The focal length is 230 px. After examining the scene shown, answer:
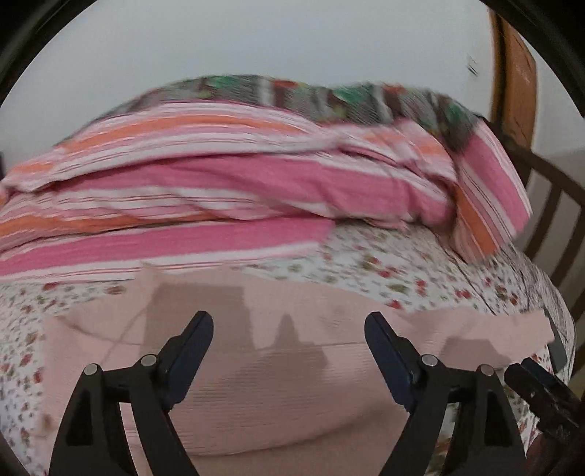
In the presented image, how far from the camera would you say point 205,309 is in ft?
0.749

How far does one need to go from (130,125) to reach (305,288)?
0.398 meters

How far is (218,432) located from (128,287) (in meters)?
0.225

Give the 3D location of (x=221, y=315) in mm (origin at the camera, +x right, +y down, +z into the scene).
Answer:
(-71, 64, 223)

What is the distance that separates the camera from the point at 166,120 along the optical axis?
0.282 meters

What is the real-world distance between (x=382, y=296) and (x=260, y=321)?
0.158 meters

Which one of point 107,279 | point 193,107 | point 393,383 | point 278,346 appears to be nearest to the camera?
point 393,383

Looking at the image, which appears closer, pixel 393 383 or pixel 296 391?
pixel 393 383

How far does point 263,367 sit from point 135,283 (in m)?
0.195

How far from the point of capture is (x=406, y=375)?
0.066 meters

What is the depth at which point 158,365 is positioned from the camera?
67 millimetres

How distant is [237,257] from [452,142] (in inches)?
21.01

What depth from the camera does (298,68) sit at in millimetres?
400

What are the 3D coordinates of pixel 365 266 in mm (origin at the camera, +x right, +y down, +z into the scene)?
(114, 18, 324)

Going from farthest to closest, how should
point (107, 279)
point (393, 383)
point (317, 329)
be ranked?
point (107, 279) → point (317, 329) → point (393, 383)

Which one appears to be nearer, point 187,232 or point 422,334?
point 422,334

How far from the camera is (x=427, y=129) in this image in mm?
389

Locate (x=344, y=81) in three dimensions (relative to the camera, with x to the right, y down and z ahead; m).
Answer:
(0.138, -0.432, 0.427)

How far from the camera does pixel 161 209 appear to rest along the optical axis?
0.313m

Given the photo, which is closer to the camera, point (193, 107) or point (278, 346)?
point (278, 346)

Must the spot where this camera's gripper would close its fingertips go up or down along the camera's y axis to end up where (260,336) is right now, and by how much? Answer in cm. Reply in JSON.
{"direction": "down", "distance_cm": 4.5}

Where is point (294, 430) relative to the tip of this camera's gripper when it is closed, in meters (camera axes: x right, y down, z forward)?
(0.004, 0.099, 0.003)

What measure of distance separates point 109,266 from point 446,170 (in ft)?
2.120

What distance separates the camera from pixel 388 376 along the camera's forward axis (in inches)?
3.15

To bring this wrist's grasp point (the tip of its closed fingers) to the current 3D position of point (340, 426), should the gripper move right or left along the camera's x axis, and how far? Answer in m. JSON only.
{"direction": "right", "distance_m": 0.041}

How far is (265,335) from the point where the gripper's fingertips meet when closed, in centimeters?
9.6

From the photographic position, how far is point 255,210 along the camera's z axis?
35.4 centimetres
